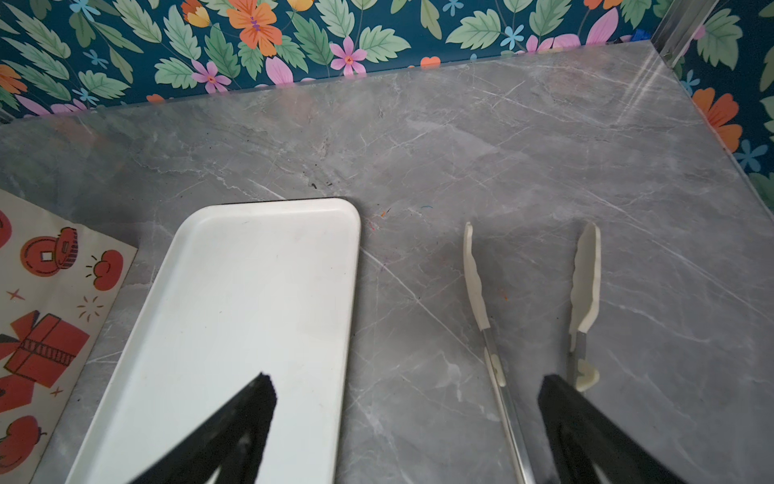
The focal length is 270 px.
[request] The white tray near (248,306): how far in front of the fingers, along the direction the hand points (millimeters)?
[reply] around 153 mm
[request] How far do I need to slide sideways to line up with the white tray (millimeters)?
[reply] 155 mm left
